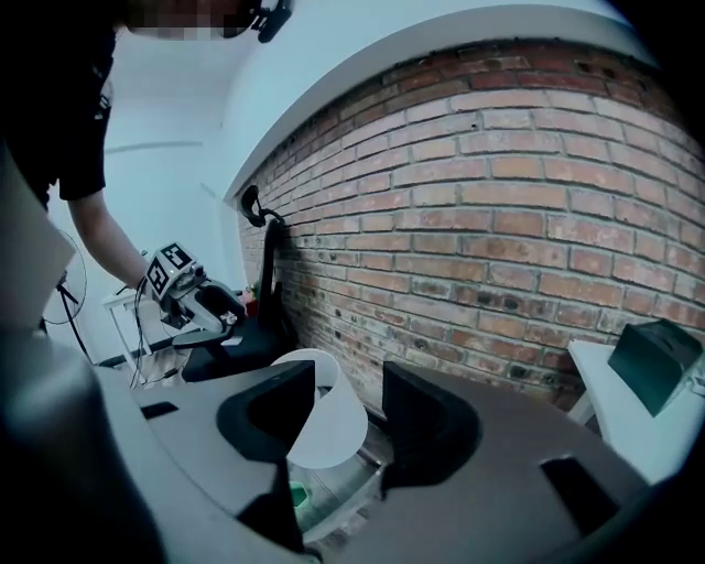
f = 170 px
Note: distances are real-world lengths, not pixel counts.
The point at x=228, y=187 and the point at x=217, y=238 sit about 23.6 inches from each other.
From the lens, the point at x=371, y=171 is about 17.7 inches away.
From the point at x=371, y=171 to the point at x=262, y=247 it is 39.5 inches.
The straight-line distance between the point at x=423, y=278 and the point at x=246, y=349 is 31.7 inches.
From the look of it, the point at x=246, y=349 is 26.8 inches from the camera.
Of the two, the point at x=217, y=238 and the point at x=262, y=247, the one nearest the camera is the point at x=262, y=247.
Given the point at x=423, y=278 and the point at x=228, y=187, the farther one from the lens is the point at x=228, y=187.
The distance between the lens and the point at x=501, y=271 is 11.6 inches.
